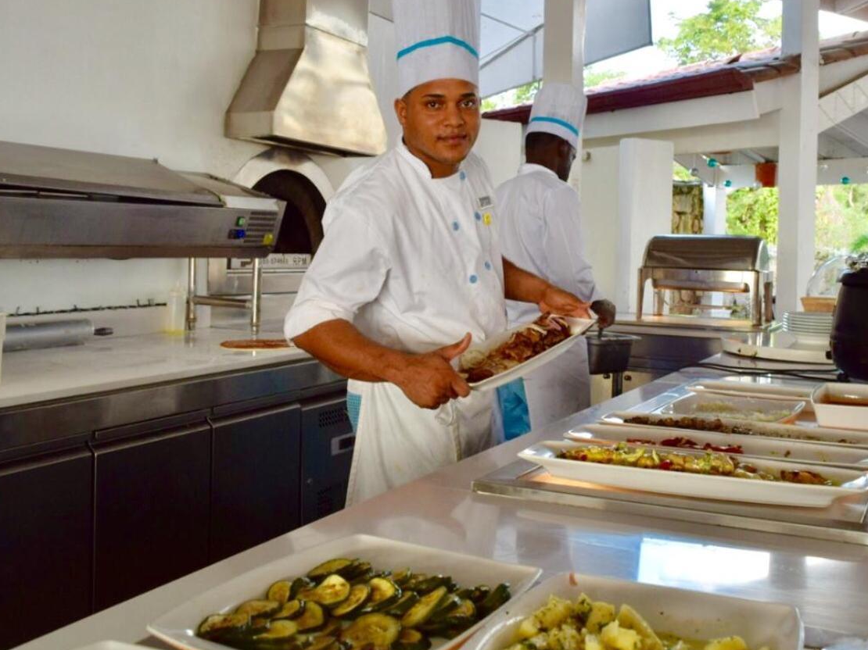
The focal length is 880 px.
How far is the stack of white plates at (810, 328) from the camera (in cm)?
373.4
